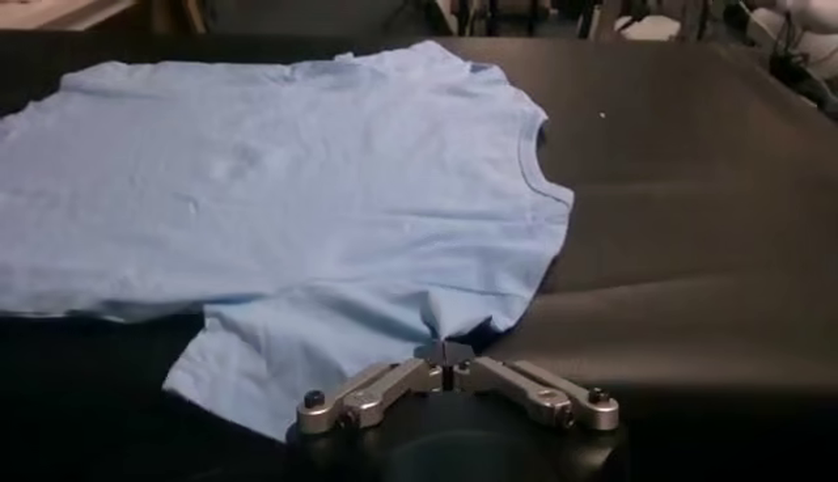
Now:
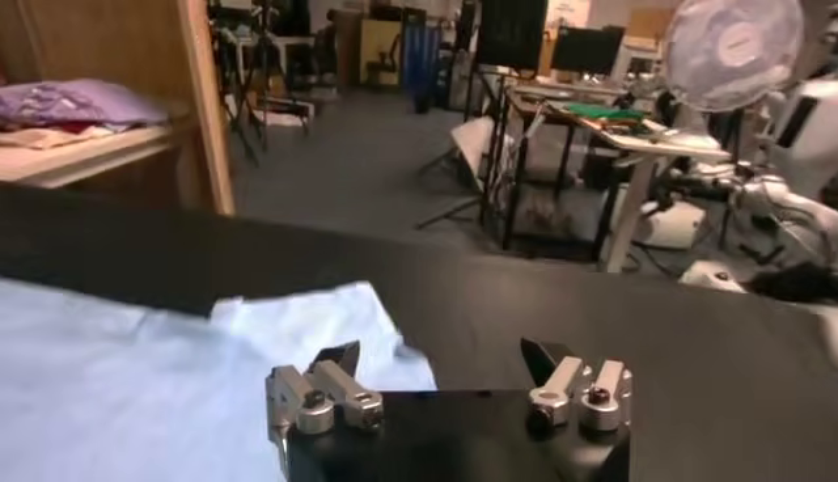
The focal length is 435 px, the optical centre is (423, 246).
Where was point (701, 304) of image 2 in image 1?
[667, 52]
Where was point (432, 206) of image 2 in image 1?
hidden
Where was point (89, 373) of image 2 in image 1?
[213, 133]
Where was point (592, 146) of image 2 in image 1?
out of view
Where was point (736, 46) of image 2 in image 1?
out of view
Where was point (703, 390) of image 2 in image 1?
[666, 99]
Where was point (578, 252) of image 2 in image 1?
hidden
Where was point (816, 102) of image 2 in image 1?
out of view
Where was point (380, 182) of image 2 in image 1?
[347, 36]
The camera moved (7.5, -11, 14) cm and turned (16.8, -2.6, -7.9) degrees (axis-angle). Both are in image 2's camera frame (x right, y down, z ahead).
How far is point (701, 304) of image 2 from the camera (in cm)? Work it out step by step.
Same point in image 1: (667, 52)
Lens distortion: small
Corrected for the turn = (667, 52) rotated by (-16.8, 2.6, 7.9) degrees = (690, 221)
Shift in y = 221 - 304 = -83 px
Pixels from centre = 221 - 246 = -25 px
Depth = (focal length * move down - pixels from centre * move ahead) / shift = (435 * (-11) - (-25) * 14) / (-83) = (-4785 - (-350)) / (-83) = -4435 / (-83) = 53.4 cm
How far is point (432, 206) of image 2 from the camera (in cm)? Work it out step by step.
Same point in image 1: hidden, so can't triangulate
Depth by eye ~ 287.2 cm
